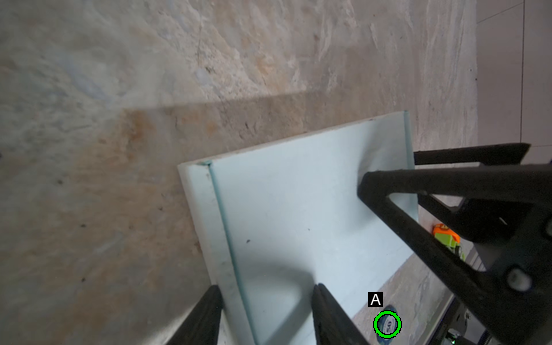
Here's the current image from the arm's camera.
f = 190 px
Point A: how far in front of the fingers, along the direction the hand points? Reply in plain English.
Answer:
Estimated 64 mm.
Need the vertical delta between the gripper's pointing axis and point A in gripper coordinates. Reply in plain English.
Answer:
Target offset 141 mm down.
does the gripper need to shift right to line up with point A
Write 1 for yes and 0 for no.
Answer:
1
